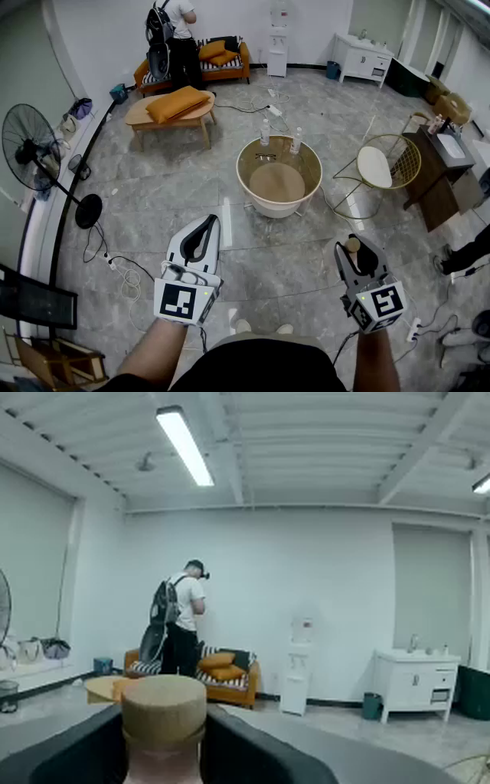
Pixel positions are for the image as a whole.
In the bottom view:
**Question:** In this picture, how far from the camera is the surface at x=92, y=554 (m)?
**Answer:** approximately 2.998 m

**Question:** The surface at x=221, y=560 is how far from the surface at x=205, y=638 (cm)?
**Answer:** approximately 116.1 cm

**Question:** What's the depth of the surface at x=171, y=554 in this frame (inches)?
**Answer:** approximately 145.9 in

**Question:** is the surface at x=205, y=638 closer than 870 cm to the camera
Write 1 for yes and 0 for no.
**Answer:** 1

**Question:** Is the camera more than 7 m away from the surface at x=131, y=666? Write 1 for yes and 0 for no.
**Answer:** 0

